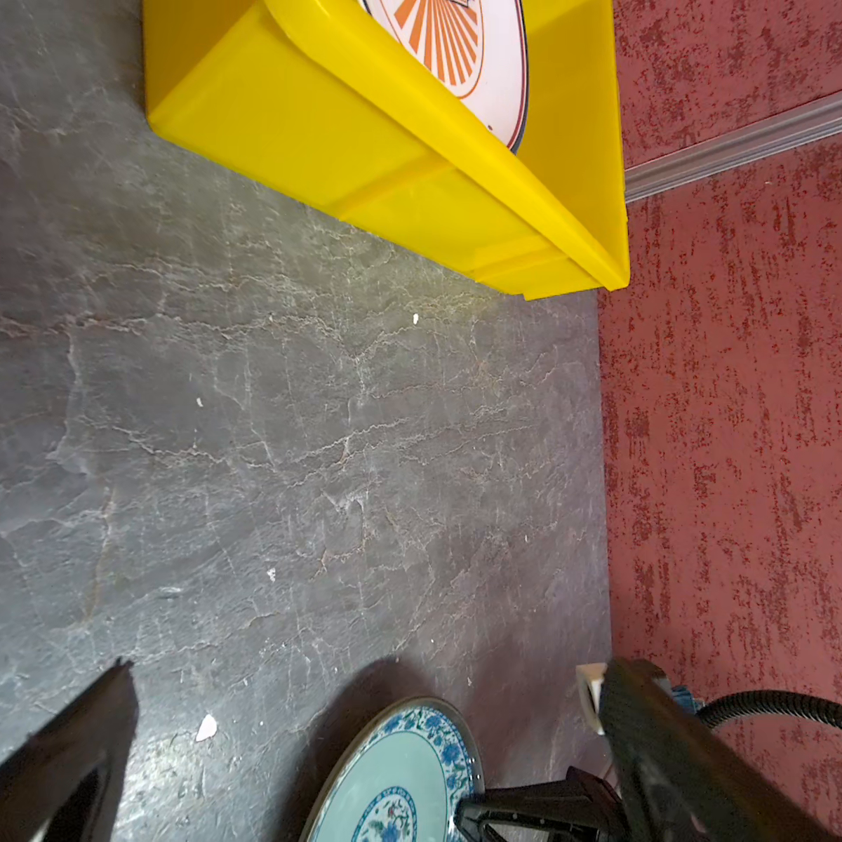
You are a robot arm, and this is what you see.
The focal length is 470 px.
The lateral move that lines the hand up with the yellow plastic bin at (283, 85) is 0.028m to the left.
From the wrist cam's viewpoint, getting the tool on the yellow plastic bin means going up.
The camera depth at the yellow plastic bin is 0.153m.
